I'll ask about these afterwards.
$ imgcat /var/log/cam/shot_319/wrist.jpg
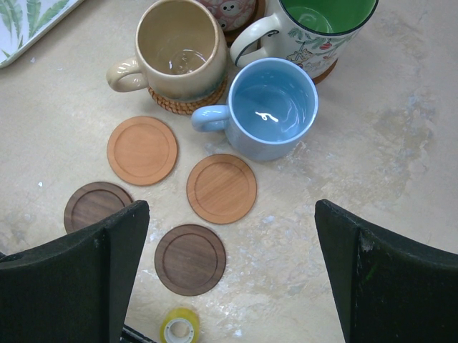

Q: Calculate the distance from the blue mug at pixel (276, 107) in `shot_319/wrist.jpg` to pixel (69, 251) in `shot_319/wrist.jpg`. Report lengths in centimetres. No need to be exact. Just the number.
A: 32
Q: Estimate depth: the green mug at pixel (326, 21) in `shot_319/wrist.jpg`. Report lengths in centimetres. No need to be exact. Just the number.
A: 36
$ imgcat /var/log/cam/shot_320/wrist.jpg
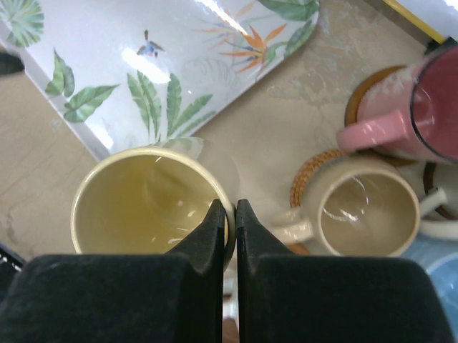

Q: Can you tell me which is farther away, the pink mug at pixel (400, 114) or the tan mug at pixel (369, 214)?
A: tan mug
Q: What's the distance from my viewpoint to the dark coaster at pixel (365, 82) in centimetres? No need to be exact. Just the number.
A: 30
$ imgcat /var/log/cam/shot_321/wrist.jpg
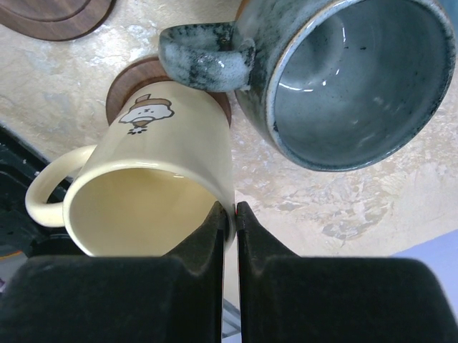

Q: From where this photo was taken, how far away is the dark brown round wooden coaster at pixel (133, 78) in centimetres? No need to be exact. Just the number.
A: 18
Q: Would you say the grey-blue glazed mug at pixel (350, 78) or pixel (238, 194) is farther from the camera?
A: pixel (238, 194)
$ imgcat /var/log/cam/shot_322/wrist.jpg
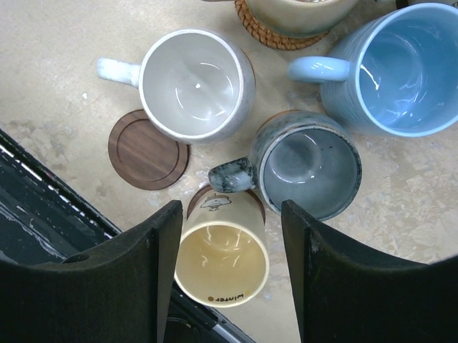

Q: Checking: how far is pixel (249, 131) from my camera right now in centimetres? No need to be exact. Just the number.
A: 30
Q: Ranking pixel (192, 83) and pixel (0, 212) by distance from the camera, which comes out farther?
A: pixel (0, 212)
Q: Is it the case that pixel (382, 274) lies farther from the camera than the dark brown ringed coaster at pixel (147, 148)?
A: no
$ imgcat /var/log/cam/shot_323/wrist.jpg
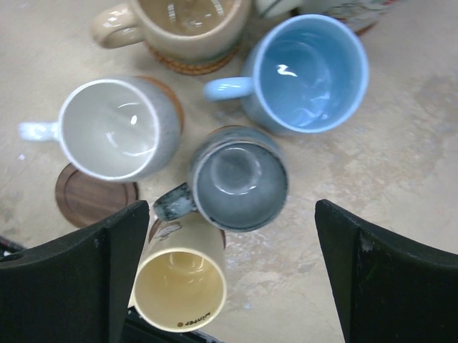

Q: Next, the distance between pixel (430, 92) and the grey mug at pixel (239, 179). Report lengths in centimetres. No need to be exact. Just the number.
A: 24
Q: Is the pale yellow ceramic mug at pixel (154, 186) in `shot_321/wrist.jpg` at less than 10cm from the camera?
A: no
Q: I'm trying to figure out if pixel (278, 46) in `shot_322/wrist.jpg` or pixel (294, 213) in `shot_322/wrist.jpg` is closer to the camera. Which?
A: pixel (294, 213) in `shot_322/wrist.jpg`
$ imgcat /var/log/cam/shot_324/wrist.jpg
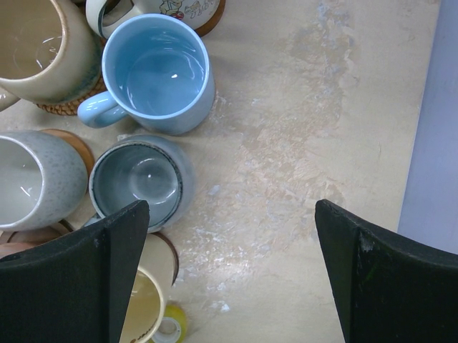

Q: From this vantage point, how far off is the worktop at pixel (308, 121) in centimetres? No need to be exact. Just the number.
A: 35
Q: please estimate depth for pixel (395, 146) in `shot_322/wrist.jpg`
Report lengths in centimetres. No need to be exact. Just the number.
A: 30
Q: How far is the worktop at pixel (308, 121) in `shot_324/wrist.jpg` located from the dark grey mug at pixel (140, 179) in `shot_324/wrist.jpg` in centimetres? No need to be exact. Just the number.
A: 21
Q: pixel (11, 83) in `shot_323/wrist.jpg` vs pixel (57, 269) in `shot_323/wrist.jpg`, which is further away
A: pixel (11, 83) in `shot_323/wrist.jpg`
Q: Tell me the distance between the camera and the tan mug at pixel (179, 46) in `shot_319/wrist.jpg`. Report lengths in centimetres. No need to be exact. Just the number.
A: 34
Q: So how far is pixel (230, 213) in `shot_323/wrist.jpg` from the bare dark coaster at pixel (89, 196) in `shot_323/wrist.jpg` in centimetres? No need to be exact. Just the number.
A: 16
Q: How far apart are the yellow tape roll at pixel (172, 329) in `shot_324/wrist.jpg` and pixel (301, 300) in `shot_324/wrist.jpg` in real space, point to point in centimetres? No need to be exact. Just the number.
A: 17
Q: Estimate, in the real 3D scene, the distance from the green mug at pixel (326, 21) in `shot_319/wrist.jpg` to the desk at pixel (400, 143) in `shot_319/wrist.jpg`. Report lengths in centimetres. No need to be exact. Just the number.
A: 19
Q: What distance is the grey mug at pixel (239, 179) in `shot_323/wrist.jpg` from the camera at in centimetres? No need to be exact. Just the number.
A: 31
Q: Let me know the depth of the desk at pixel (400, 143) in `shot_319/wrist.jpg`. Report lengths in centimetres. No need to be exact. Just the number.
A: 38
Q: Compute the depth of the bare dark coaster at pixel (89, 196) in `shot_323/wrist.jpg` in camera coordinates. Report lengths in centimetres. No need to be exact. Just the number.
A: 31
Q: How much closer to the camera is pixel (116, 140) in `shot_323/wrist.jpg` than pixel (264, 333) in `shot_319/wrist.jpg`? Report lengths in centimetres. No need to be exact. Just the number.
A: 6
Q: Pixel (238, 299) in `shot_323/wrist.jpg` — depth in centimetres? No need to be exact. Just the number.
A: 36
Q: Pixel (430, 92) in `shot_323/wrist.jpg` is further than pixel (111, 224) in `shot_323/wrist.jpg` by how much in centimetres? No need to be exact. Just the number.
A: 22
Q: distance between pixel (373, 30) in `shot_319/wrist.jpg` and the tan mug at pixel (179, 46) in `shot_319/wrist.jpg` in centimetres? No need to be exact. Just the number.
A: 27
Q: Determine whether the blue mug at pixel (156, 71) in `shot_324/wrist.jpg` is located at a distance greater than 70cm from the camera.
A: no
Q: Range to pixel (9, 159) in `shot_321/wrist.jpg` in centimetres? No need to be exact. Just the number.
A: 22
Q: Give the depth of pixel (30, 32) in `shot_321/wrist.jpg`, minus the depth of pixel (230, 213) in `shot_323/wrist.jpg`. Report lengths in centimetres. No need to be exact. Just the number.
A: -12
